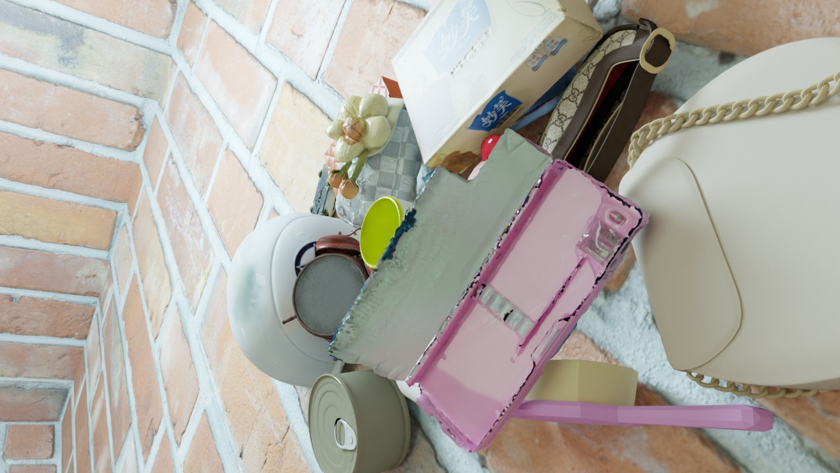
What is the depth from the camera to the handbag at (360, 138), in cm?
88.3
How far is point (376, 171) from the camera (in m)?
0.69
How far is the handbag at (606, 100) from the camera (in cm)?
50.5
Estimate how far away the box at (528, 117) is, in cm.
67.3
